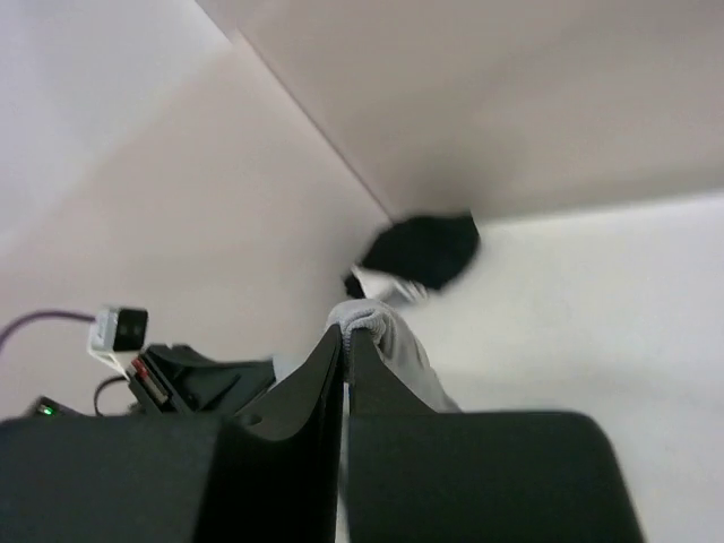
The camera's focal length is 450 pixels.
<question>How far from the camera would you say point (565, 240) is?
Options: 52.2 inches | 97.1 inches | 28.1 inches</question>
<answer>28.1 inches</answer>
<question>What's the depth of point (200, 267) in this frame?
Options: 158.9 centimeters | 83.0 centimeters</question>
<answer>83.0 centimeters</answer>
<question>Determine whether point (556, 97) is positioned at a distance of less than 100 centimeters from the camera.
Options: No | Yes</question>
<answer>Yes</answer>
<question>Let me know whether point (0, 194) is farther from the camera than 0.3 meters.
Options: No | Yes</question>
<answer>Yes</answer>
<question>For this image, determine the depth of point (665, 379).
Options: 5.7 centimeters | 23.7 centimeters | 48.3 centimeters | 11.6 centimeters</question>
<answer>48.3 centimeters</answer>
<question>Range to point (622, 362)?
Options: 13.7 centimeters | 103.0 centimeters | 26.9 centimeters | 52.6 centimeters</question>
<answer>52.6 centimeters</answer>
